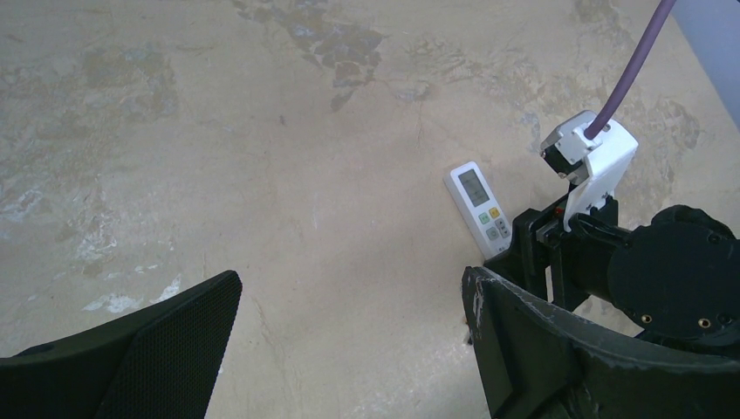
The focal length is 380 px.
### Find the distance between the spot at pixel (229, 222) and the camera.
34.3 centimeters

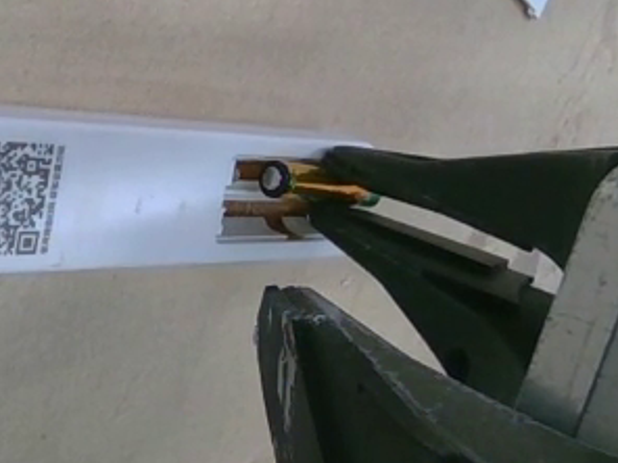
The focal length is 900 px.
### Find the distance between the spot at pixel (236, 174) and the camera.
23.7 centimeters

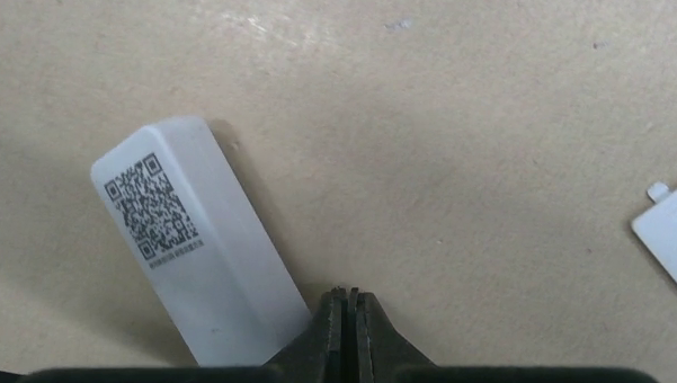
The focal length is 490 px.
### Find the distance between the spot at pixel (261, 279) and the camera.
14.1 centimeters

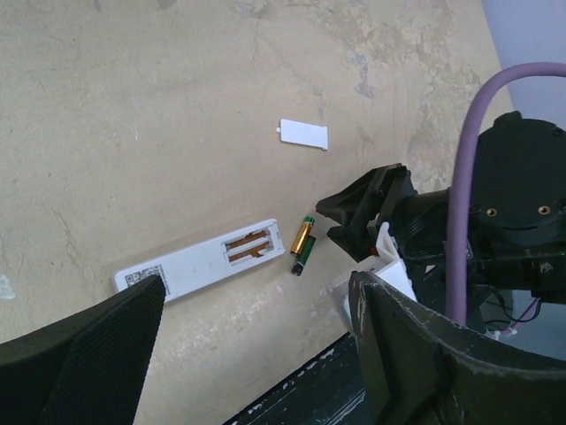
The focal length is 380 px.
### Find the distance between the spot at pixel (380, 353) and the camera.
11.1 centimeters

